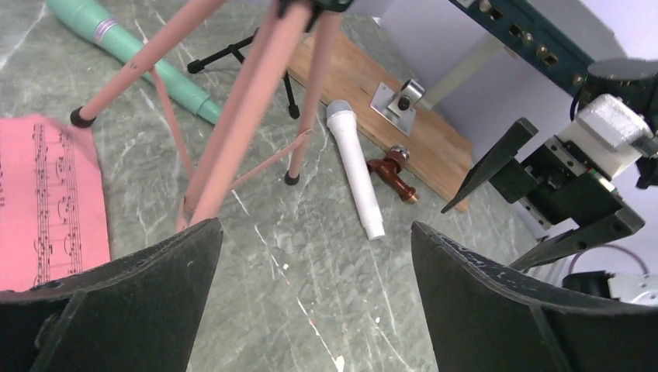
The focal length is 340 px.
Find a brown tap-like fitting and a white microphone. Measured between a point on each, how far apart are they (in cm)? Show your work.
Brown tap-like fitting: at (387, 167), depth ~ 56.3 cm
White microphone: at (341, 116), depth ~ 53.3 cm
Difference across the image ~ 11.0 cm
Depth difference = 56.3 - 53.3 = 3.0 cm
Distance = sqrt(difference across the image**2 + depth difference**2) = sqrt(11.0**2 + 3.0**2) = 11.4 cm
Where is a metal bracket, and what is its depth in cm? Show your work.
Pixel: (391, 102)
Edges: (374, 95), (414, 109)
Apparent size = sqrt((414 - 374)**2 + (109 - 95)**2) = 42 px
Real size ~ 8.4 cm
Depth = focal length * real size / apparent size = 340 * 8.4 / 42 = 68.0 cm
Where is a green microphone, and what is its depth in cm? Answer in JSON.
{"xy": [85, 17], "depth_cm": 38.3}
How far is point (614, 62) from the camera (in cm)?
33.0
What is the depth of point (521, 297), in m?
0.068
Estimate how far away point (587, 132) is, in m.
0.287
